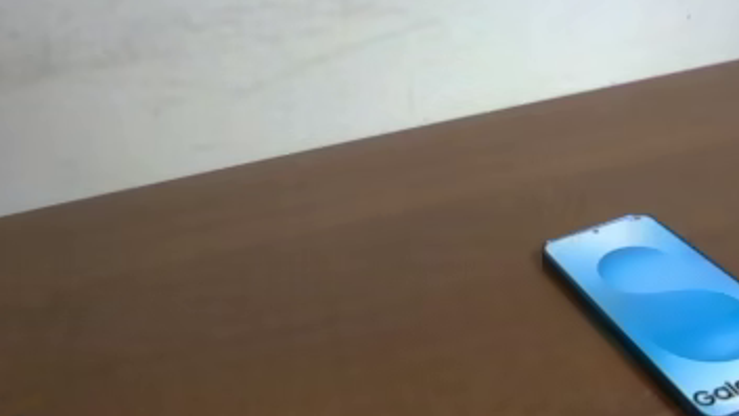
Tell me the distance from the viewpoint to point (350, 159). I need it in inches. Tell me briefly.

Depth: 23.8 inches.

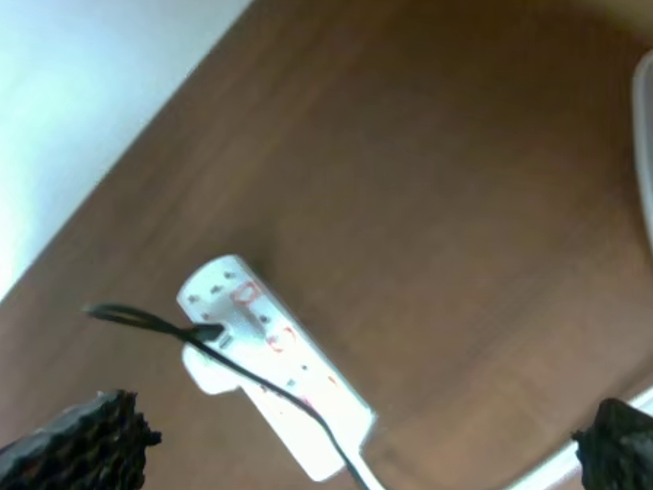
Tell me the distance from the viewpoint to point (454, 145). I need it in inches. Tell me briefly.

Depth: 15.9 inches.

